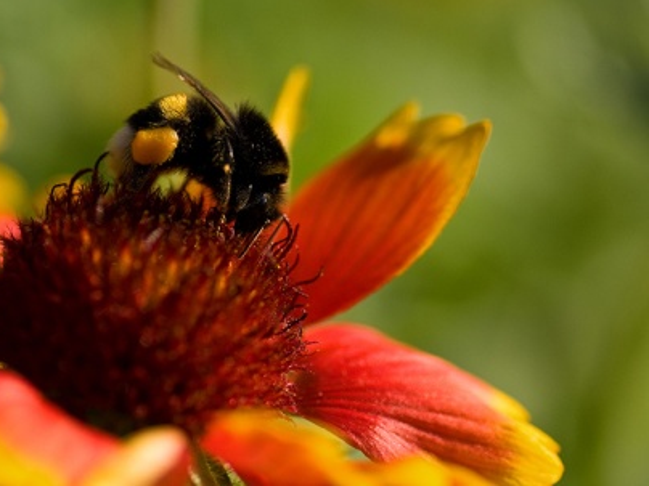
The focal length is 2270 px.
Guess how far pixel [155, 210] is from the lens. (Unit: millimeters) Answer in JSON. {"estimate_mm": 177}
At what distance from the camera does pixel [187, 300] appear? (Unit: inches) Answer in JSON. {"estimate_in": 6.6}
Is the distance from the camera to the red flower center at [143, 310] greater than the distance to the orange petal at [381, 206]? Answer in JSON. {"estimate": false}
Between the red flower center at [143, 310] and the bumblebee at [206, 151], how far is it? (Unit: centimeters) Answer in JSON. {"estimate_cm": 1.7}
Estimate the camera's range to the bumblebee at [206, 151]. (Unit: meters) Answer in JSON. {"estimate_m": 0.179}
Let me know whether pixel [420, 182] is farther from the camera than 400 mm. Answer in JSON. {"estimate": false}
